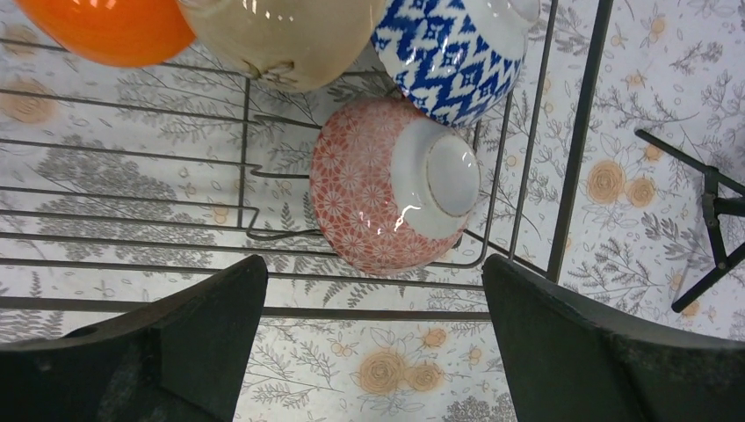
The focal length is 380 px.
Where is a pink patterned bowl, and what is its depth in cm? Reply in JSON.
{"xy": [394, 166], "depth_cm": 19.7}
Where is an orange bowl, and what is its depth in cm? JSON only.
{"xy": [122, 32], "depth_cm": 20.8}
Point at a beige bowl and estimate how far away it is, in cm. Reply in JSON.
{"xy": [291, 41], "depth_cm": 17.6}
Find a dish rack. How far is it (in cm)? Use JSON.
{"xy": [275, 242], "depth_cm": 30.0}
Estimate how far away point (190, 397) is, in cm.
8.9
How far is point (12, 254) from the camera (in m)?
0.268
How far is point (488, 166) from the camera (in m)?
0.321
